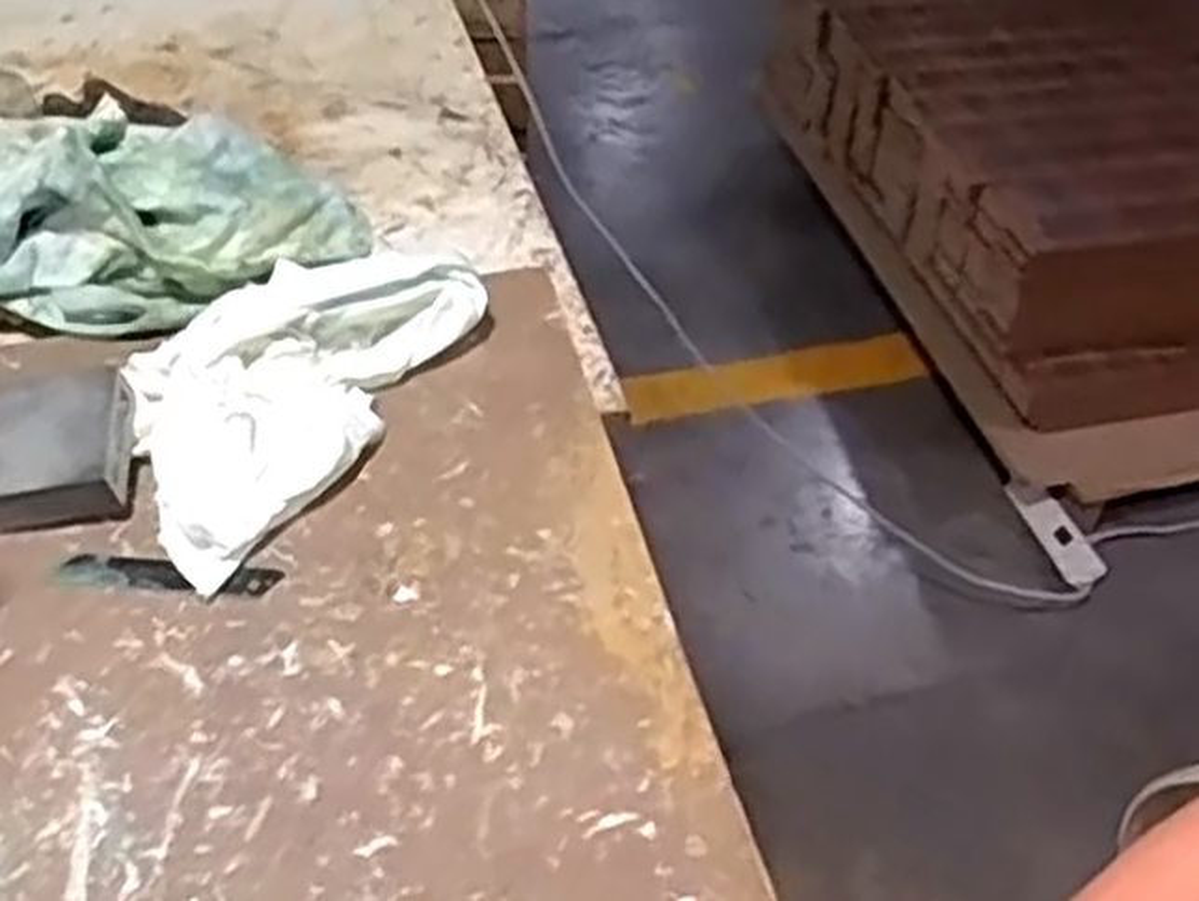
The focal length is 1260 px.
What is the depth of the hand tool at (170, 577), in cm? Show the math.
Edges: (58, 567), (277, 584)
Actual size across the view ~ 9.8 cm
Apparent size = sqrt((277 - 58)**2 + (584 - 567)**2) = 220 px
Distance from the camera = focal length * actual size / apparent size = 1260 * 9.8 / 220 = 56.1 cm
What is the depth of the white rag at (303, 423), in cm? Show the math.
Edges: (159, 541), (465, 263)
Actual size across the view ~ 20.7 cm
Apparent size = sqrt((465 - 159)**2 + (541 - 263)**2) = 413 px
Distance from the camera = focal length * actual size / apparent size = 1260 * 20.7 / 413 = 63.2 cm
